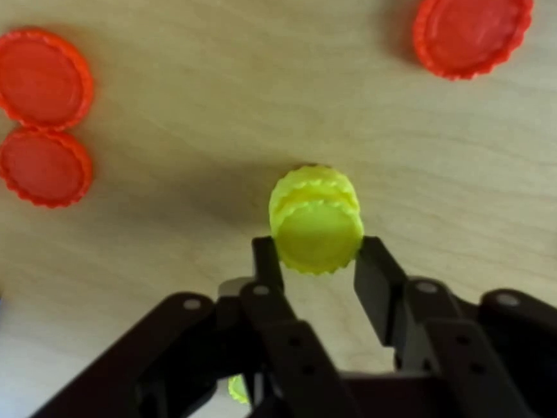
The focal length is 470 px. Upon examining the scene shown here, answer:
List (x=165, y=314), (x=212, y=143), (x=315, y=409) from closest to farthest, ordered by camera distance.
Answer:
(x=315, y=409) < (x=165, y=314) < (x=212, y=143)

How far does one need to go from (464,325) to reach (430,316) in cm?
1.0

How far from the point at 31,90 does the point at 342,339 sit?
0.574 feet

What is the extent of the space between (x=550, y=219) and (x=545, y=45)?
2.88 inches

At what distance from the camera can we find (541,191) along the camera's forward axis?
186mm

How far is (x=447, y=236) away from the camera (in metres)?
0.197

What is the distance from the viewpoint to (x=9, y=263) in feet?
0.629

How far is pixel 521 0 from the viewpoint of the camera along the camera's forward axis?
0.450ft

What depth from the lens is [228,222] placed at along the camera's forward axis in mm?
186

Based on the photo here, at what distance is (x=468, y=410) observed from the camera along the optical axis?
0.260 feet

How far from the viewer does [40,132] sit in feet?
0.493

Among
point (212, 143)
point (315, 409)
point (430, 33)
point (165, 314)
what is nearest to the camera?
point (315, 409)

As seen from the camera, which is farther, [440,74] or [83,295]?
[83,295]

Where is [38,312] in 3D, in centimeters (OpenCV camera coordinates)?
(-11.3, 4.9, 21.1)

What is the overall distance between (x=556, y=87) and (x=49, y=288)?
0.209 meters

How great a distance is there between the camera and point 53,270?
19.6 centimetres

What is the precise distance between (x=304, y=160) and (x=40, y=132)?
0.091 metres

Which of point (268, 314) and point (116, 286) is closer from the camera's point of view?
point (268, 314)

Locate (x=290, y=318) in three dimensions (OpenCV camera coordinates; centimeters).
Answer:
(0.3, 2.6, 11.2)

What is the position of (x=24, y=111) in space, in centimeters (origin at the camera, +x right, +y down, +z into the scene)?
(-8.2, -3.2, 14.6)

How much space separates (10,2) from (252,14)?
0.231 ft

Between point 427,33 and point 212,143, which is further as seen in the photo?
point 212,143

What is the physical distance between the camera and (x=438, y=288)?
0.431 ft
